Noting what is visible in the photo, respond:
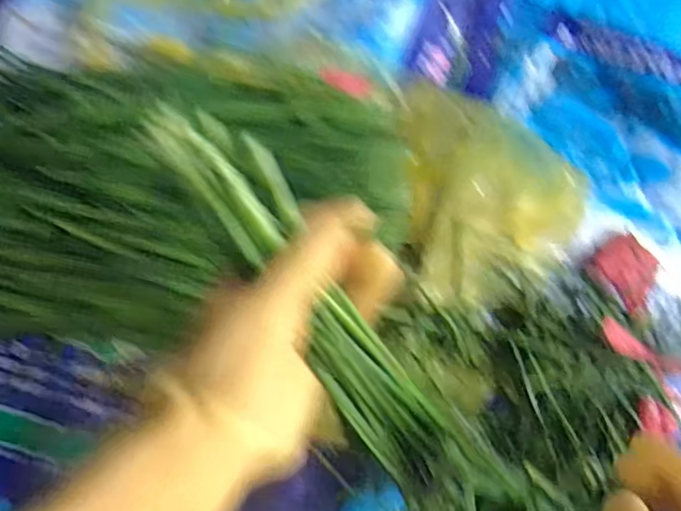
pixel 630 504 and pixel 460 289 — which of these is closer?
pixel 630 504

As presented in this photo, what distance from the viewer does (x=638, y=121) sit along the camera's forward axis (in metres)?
0.61

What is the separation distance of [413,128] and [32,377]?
409mm

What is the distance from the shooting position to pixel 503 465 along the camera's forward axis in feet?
1.74

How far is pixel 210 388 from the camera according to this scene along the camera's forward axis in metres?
0.28

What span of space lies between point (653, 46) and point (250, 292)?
0.55m

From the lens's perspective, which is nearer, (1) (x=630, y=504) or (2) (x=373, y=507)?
(1) (x=630, y=504)

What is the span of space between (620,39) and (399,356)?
0.41m

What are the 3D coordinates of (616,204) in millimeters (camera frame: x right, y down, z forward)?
(287, -53, 600)

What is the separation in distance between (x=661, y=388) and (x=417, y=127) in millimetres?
344

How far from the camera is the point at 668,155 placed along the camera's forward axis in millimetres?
609

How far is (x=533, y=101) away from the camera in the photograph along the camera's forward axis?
23.87 inches

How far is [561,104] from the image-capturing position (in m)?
0.61

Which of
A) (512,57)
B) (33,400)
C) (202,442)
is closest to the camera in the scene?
(202,442)

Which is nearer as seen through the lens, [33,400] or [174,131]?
[174,131]

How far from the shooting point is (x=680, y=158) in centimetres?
60.8

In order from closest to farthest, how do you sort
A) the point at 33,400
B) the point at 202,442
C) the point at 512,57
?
the point at 202,442
the point at 33,400
the point at 512,57

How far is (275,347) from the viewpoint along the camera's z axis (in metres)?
0.29

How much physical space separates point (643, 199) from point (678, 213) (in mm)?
39

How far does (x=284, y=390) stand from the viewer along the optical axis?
29.8 cm

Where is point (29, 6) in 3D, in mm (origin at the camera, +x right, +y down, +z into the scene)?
(-280, -225, 552)

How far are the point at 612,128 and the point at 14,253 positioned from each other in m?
0.60

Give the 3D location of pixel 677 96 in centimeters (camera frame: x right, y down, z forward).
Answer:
(35.6, -16.8, 60.7)
